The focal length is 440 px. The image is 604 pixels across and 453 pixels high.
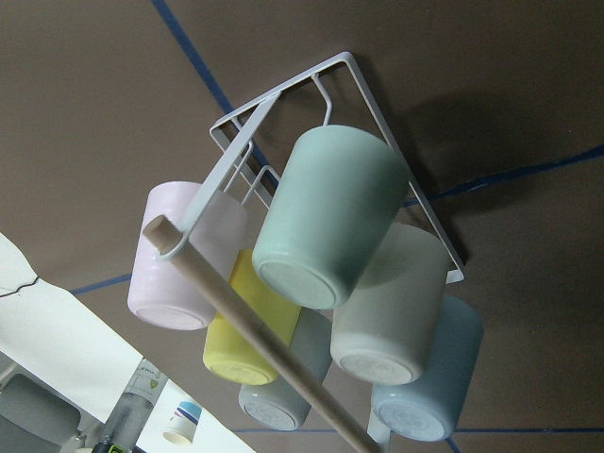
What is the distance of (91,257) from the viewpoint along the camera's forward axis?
54.7 cm

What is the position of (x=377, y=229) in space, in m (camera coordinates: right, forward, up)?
(0.040, 0.234, 0.000)

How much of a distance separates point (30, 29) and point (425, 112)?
0.321 m

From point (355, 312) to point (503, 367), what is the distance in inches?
12.71

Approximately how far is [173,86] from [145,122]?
0.050m

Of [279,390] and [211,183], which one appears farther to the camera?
[279,390]

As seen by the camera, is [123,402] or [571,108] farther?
[123,402]

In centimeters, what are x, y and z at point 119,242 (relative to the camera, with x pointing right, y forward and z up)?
(-21.4, 51.4, -1.5)

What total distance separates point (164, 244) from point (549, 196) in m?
0.289

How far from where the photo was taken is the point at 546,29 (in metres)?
0.265

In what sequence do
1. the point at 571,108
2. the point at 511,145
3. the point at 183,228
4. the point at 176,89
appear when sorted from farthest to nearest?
the point at 176,89 > the point at 511,145 > the point at 571,108 > the point at 183,228

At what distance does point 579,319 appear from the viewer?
16.35 inches

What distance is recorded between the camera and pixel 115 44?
34.4 cm

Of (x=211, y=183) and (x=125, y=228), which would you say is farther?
(x=125, y=228)

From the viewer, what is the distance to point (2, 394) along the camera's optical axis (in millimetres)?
2011

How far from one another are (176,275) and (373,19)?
208mm

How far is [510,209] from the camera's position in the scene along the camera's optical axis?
0.355m

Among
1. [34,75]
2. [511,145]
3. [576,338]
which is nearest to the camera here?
[511,145]

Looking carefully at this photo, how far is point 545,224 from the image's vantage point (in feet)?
1.165

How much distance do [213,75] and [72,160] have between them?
0.198 metres

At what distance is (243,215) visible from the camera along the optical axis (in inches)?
12.54

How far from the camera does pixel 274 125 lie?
35.7 cm

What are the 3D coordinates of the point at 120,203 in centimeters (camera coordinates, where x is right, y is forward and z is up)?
(-19.4, 46.8, 2.7)
